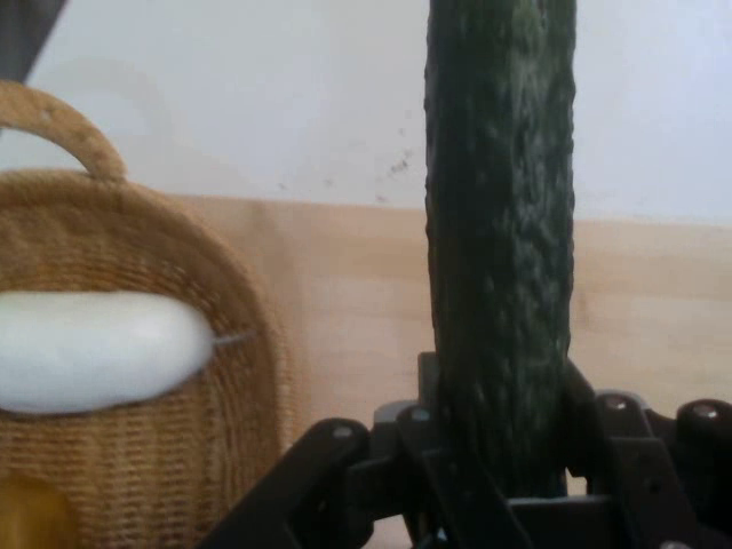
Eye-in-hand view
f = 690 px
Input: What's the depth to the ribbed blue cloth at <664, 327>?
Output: I'd need a view that shows the ribbed blue cloth, and this one doesn't.
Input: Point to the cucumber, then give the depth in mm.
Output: <500, 240>, 133 mm
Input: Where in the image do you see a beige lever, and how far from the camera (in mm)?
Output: I don't see the beige lever anywhere in the frame.
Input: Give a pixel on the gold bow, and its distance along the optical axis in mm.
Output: This photo doesn't show any gold bow.
